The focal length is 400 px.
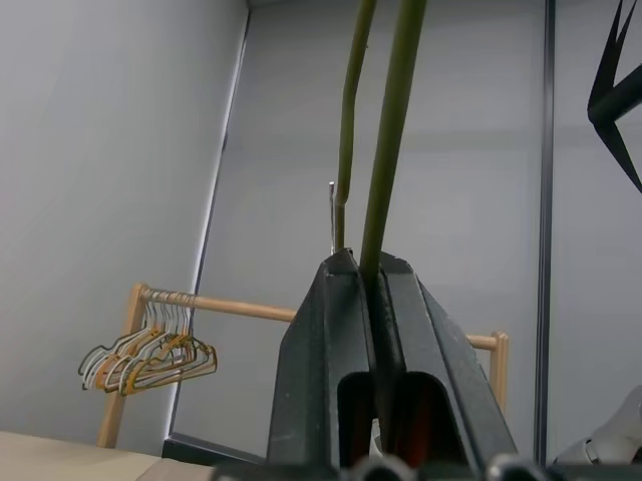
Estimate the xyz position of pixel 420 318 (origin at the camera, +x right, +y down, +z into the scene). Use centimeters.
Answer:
(1.8, 1.3, 6.8)

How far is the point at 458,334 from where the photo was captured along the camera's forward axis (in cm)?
6.8

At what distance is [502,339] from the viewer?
701 mm

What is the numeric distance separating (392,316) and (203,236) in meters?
1.578

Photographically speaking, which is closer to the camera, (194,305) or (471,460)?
(471,460)

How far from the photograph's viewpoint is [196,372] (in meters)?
0.918

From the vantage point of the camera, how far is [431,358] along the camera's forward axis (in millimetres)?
63

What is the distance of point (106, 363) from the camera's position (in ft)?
2.408

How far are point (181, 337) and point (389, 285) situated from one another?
87.0cm

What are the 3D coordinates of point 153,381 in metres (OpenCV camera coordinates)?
(-0.329, 0.278, 0.778)

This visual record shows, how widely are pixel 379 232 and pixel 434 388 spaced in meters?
0.030

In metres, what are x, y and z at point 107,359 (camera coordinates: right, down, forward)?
(-0.404, 0.226, 0.748)

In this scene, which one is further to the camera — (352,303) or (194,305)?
(194,305)

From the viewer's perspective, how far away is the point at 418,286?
0.245 feet

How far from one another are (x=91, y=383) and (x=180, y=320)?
215mm

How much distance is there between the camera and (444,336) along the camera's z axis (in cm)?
6.7

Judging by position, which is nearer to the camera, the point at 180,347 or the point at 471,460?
the point at 471,460

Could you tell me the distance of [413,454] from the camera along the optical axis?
0.066 metres

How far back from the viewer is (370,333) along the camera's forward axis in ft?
0.215

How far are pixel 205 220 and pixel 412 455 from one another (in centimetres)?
158.6
